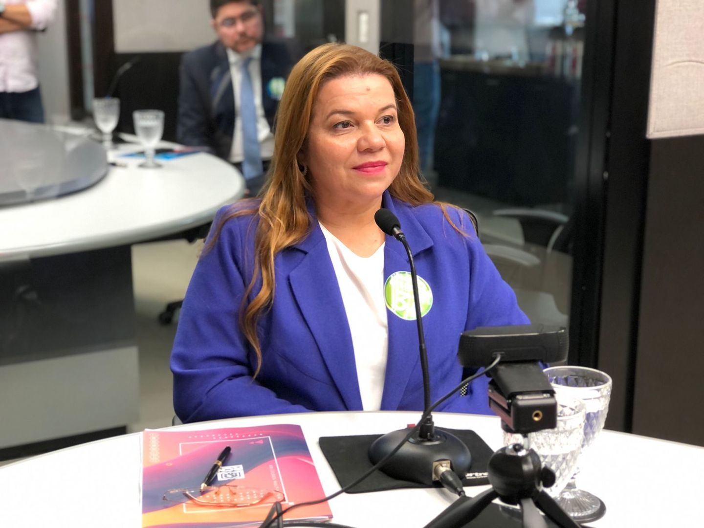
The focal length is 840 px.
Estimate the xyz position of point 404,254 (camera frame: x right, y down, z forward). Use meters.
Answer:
(0.10, -0.02, 1.58)

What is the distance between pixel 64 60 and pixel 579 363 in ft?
5.82

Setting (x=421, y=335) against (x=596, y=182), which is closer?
(x=421, y=335)

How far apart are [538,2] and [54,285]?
5.56 ft

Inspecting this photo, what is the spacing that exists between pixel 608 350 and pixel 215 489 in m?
1.75

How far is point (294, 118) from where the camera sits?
1562 millimetres

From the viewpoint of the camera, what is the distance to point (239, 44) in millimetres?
2705

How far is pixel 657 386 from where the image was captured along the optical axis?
2500 mm

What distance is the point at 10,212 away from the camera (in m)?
2.28

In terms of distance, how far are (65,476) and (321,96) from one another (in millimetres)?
806

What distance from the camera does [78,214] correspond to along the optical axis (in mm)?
2234

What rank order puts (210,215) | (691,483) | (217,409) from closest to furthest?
(691,483) < (217,409) < (210,215)

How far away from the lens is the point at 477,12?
8.87ft

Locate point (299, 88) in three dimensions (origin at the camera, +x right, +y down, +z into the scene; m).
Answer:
(-0.10, -0.32, 1.55)

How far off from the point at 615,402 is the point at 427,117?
1065 millimetres

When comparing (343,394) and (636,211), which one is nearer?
(343,394)

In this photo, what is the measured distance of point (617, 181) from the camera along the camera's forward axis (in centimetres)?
239

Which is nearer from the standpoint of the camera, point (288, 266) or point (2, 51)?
point (288, 266)

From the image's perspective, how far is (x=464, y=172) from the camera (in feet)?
9.25

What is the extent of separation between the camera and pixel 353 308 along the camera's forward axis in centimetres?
153

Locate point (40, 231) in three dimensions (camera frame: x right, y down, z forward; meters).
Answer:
(-0.77, -0.08, 2.07)

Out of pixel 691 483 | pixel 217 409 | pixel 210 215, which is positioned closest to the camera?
pixel 691 483

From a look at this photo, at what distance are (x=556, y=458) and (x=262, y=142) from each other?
2022 mm
